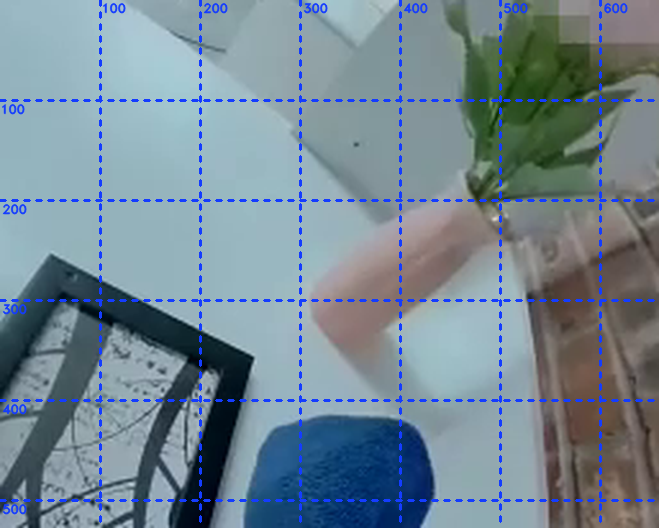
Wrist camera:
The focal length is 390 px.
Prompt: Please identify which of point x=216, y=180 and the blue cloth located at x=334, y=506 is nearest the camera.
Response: The blue cloth located at x=334, y=506.

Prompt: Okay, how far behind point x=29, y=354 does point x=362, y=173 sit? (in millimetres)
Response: 252 millimetres.

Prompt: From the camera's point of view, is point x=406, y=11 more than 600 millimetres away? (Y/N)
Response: N.

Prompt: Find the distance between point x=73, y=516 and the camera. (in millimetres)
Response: 111 millimetres.

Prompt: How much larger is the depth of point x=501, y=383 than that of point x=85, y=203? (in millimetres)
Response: 62 millimetres.

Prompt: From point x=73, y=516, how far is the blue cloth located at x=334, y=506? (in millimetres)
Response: 103 millimetres.

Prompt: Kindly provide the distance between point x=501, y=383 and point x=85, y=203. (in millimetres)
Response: 296 millimetres.

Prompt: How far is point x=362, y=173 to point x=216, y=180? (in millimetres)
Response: 158 millimetres.

